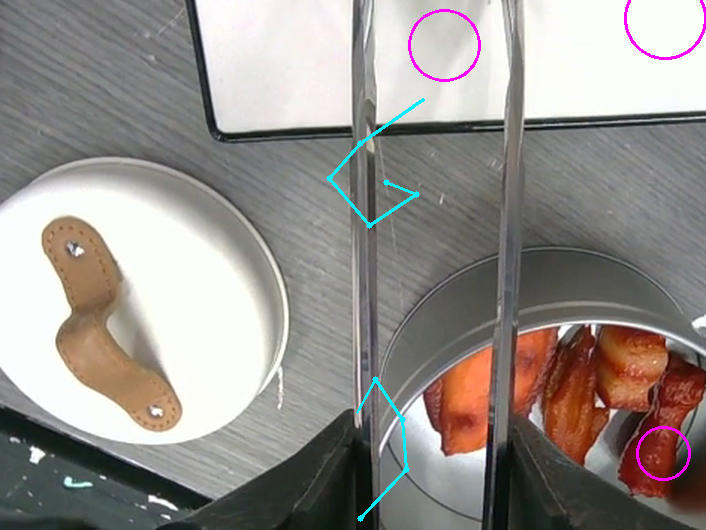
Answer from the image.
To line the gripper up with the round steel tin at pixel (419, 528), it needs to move 7 mm left.
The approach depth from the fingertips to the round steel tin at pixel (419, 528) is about 21 mm.
